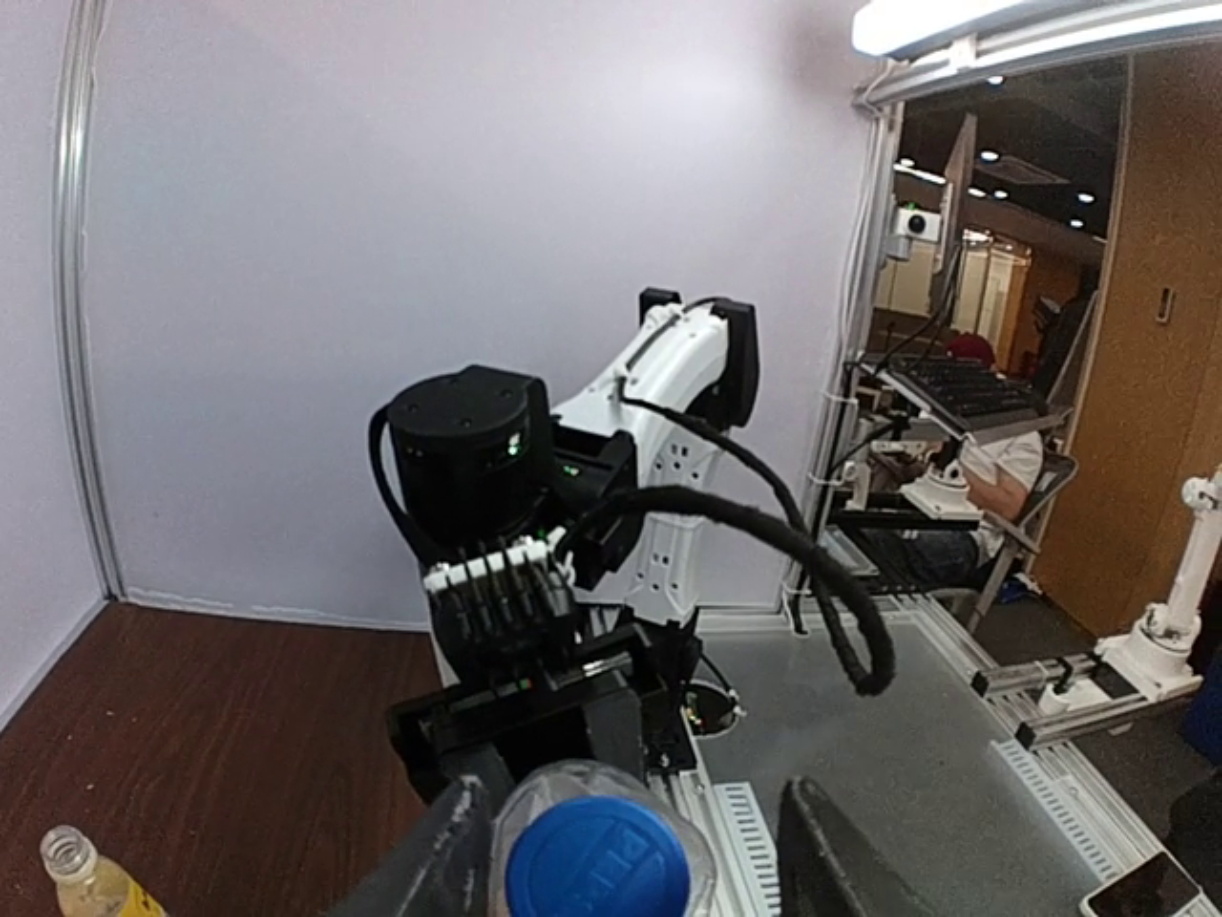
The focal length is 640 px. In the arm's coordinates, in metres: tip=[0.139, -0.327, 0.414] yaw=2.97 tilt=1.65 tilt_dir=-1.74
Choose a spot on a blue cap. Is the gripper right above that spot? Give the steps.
Blue cap: at (600, 854)
Where the gripper would land: (635, 811)
Error right in the image ≈ -0.005 m
Error up in the image ≈ -0.006 m
Image right, in the arm's axes = (cos(yaw), sin(yaw)) = (cos(2.97), sin(2.97)) = (-0.985, 0.171)
Image up, in the arm's axes = (-sin(yaw), cos(yaw)) = (-0.171, -0.985)
Move = error right × image right + error up × image up = -0.005 × (-0.985, 0.171) + (-0.006) × (-0.171, -0.985) = (0.006, 0.005) m
Target = tip + move = (0.139, -0.327) + (0.006, 0.005) = (0.145, -0.322) m
Distance to move = √(0.006² + 0.005²) = 0.008 m
Lined up (within 0.02 m)? 0.008 < 0.02, so yes
